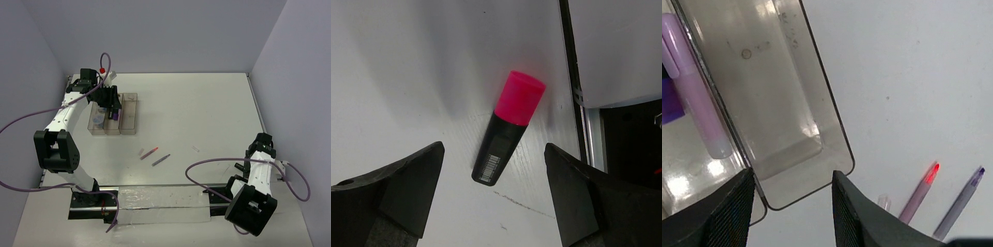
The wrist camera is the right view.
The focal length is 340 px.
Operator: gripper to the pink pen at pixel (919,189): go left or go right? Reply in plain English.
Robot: That's right.
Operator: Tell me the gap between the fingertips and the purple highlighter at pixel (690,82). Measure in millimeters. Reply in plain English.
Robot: It's 141 mm.
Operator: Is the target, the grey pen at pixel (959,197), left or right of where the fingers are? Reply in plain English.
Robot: Hmm, right.
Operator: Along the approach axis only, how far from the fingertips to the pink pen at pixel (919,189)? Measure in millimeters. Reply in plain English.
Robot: That'd be 113 mm.
